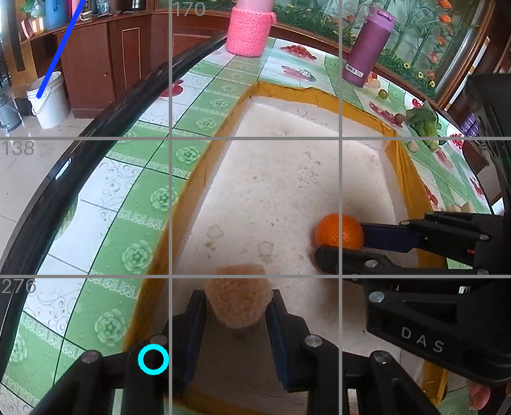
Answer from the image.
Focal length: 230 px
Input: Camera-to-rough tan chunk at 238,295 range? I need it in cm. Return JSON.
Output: {"estimate_cm": 9.6}
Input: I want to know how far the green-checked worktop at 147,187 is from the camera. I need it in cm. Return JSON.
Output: {"estimate_cm": 16.2}
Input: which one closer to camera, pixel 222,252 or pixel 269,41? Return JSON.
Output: {"estimate": "pixel 222,252"}
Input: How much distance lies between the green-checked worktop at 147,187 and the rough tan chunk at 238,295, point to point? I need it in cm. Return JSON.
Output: {"estimate_cm": 11.3}
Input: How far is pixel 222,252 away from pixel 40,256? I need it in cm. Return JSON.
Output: {"estimate_cm": 13.3}
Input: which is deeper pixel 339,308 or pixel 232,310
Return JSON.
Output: {"estimate": "pixel 339,308"}
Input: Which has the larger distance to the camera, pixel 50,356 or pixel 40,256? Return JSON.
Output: {"estimate": "pixel 40,256"}
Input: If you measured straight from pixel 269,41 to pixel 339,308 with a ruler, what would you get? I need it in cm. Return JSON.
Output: {"estimate_cm": 62.7}
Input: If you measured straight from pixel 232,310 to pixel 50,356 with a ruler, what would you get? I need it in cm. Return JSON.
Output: {"estimate_cm": 12.2}
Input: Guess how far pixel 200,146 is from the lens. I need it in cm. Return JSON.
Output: {"estimate_cm": 20.3}
